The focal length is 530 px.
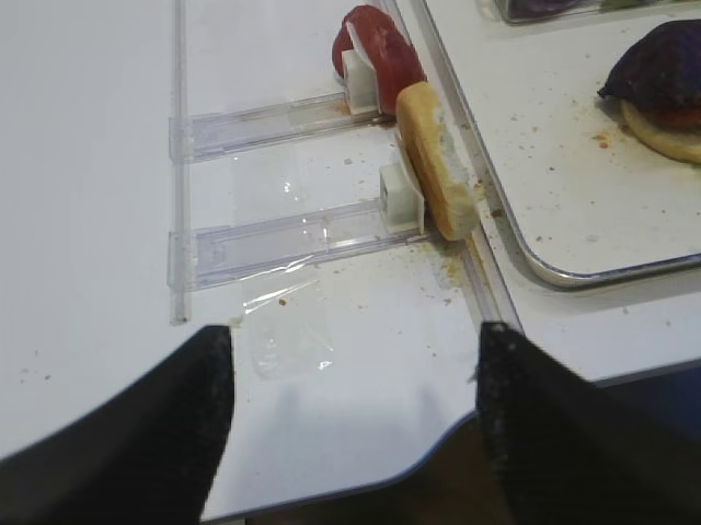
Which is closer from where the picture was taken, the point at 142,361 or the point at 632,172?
the point at 142,361

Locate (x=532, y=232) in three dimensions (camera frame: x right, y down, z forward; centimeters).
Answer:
(10.7, -0.3, 31.8)

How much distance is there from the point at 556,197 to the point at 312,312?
16.4 centimetres

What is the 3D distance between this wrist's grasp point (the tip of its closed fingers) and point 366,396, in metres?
0.164

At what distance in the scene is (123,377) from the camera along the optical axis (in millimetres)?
292

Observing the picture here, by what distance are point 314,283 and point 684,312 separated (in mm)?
200

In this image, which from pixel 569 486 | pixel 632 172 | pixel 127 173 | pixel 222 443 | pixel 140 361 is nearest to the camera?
pixel 569 486

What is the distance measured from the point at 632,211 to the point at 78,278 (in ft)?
1.098

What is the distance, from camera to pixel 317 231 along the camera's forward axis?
333 mm

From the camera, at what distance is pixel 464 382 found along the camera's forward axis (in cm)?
27.5

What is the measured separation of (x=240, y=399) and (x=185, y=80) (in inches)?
10.24

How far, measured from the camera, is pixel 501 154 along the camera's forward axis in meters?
0.351

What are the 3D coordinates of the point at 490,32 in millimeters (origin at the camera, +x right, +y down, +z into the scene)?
(107, -159, 418)

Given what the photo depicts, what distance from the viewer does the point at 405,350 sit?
0.287m

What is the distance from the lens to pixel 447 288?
0.305 m

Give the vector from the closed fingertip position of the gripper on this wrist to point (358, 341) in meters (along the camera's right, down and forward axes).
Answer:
(0.003, 0.029, 0.171)

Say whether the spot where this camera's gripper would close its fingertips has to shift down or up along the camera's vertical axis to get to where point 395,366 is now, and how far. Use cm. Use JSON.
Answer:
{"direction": "down", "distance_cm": 4.0}

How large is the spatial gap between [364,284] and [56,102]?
29.1 cm

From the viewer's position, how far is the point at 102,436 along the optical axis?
2.87 inches

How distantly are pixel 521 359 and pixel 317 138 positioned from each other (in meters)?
0.298

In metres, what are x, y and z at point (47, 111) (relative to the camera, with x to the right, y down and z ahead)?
(-0.233, -0.097, 0.414)

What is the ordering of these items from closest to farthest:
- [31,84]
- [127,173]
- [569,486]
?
[569,486] < [127,173] < [31,84]

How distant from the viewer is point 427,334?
0.954ft

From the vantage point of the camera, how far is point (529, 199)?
13.00 inches

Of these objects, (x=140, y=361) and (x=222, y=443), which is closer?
(x=222, y=443)

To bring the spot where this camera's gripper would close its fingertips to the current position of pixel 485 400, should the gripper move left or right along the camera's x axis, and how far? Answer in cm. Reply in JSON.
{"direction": "right", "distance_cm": 2.7}

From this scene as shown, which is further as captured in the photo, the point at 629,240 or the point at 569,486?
the point at 629,240
